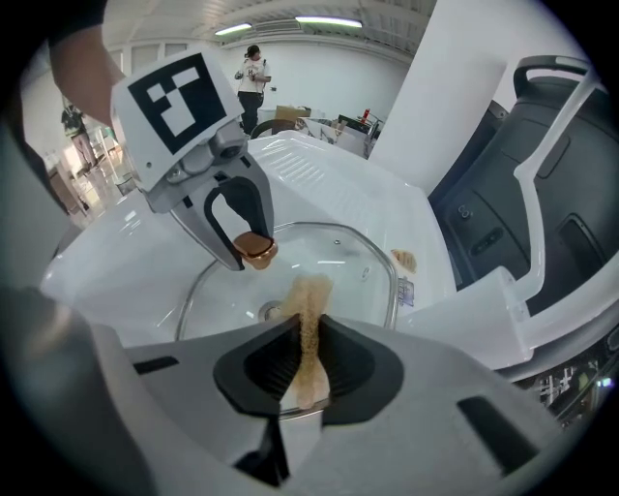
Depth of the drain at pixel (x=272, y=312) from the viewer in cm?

27 centimetres

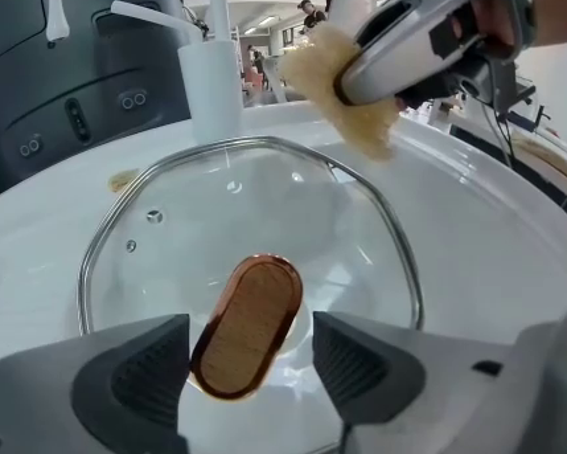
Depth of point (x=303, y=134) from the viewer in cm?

25 centimetres

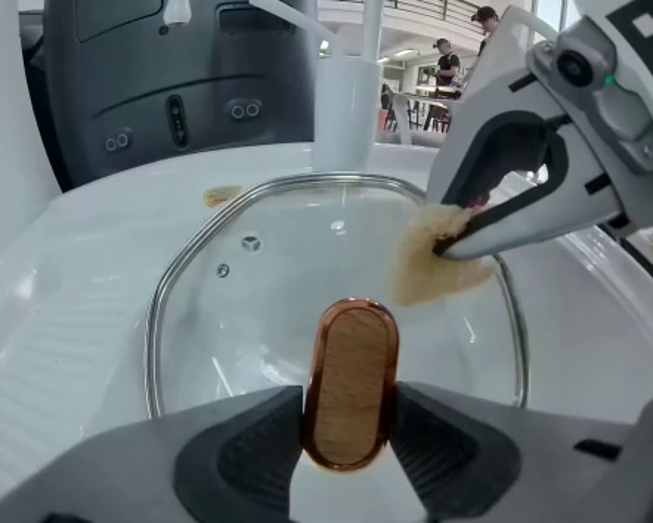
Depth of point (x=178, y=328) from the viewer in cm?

21 centimetres

